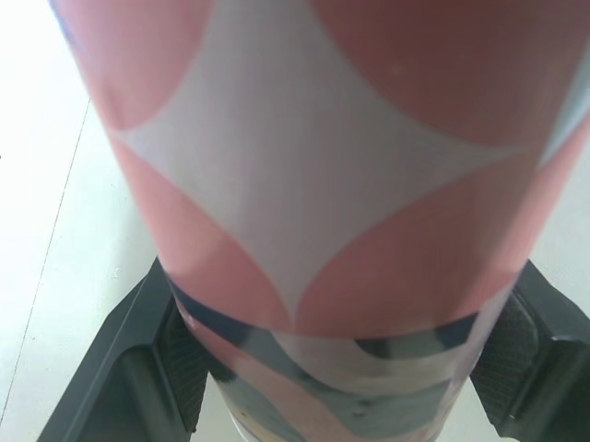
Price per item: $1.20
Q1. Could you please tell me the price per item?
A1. $1.20

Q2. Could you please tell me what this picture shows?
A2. A close-up of a pink and white patterned cylindrical object between two dark gripper fingers, above a pale, flat surface.

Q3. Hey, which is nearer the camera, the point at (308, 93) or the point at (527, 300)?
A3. The point at (308, 93)

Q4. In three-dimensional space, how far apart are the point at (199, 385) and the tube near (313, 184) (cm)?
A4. Approximately 4.8 cm

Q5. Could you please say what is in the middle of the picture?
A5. A patterned cylindrical object, like a tube or cup

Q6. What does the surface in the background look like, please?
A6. Pale, flat surface with a thin dark line

